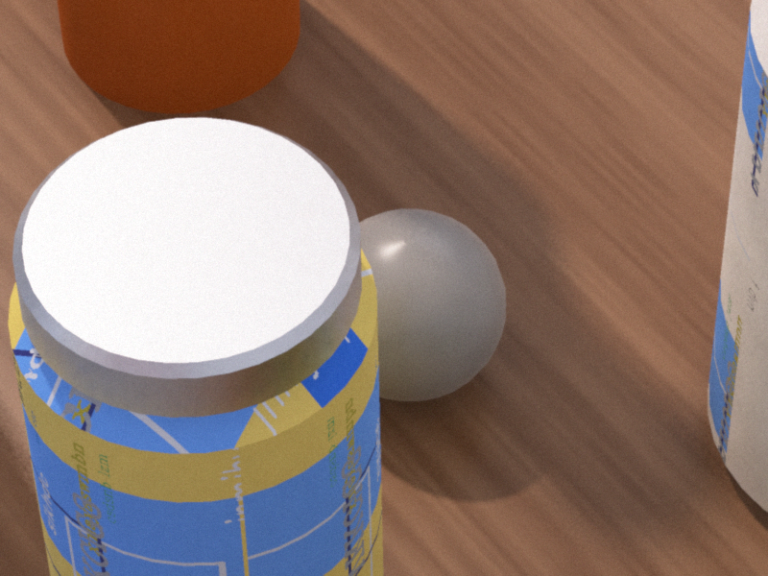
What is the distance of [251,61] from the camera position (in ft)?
2.381

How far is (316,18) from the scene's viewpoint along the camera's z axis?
751 mm

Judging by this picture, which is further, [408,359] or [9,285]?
[9,285]

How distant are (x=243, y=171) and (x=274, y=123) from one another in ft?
0.581

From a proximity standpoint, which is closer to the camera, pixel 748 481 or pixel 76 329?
pixel 76 329

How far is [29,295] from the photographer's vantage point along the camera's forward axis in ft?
1.751

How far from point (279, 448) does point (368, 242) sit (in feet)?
0.378

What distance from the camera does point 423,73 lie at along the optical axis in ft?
2.421

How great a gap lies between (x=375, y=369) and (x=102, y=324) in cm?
6.0

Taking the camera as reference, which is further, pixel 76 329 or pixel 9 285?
pixel 9 285

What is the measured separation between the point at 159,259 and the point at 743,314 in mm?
136

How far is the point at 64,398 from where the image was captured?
0.540 m

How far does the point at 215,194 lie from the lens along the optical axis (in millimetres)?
548

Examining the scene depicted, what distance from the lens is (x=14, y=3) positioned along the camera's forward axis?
29.77 inches

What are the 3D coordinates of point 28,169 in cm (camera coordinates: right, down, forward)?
(-8.6, -2.9, 71.8)

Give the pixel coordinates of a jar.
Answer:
(199, 358)

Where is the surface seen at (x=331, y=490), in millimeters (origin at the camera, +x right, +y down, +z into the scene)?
(-10, 38, 561)

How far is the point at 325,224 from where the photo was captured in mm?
543
